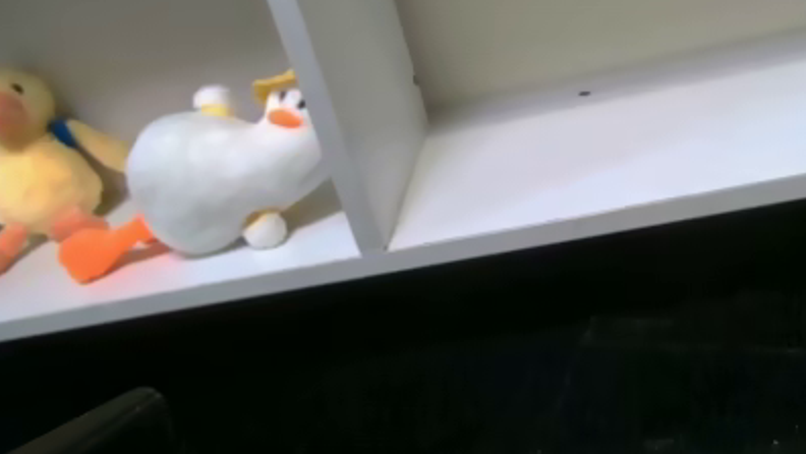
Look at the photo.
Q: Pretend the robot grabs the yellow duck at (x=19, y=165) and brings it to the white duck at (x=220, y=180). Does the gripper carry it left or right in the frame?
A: Right
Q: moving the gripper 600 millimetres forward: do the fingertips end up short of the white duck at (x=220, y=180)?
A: No
